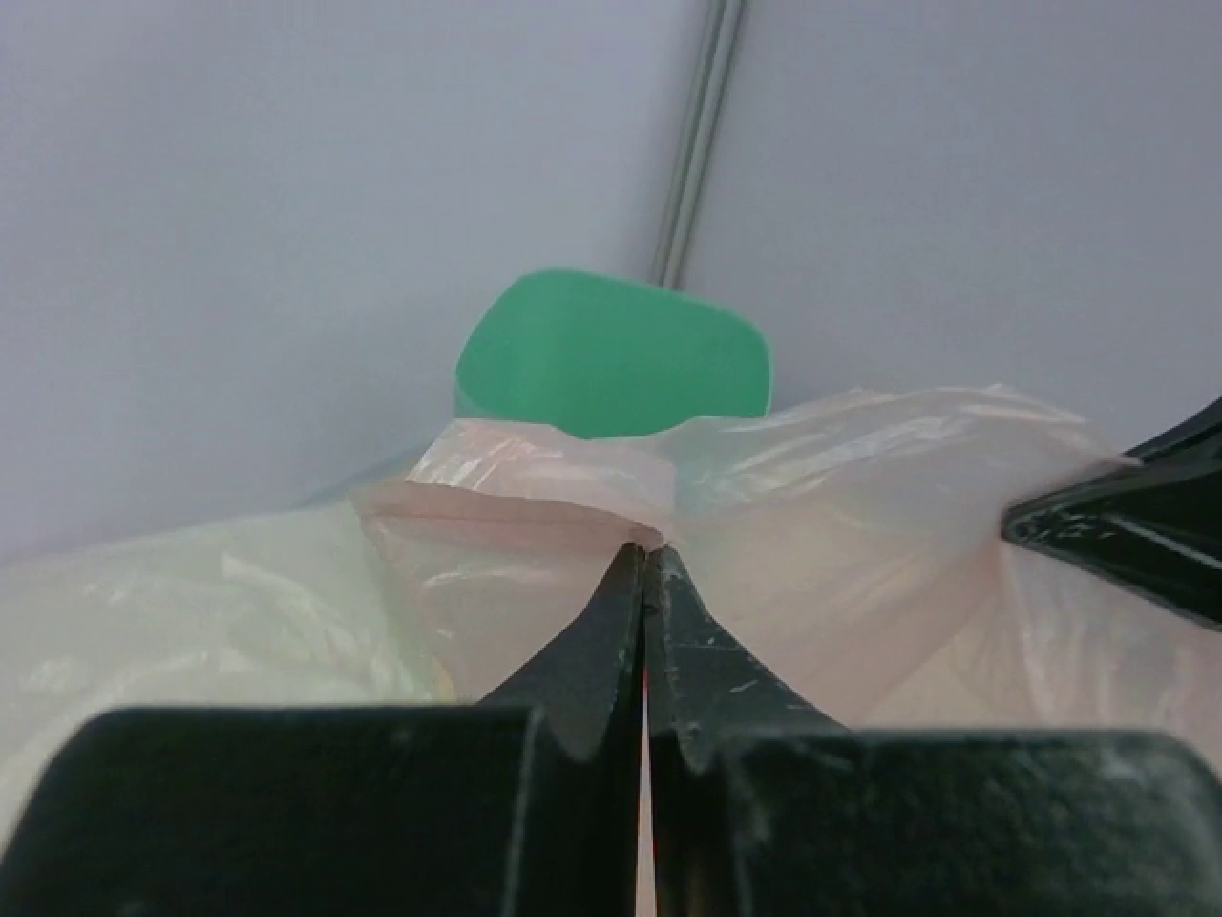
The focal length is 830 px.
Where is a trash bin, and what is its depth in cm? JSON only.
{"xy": [602, 358], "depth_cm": 70.1}
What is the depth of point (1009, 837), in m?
0.030
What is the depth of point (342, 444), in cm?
79.0
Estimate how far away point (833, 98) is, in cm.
81.0
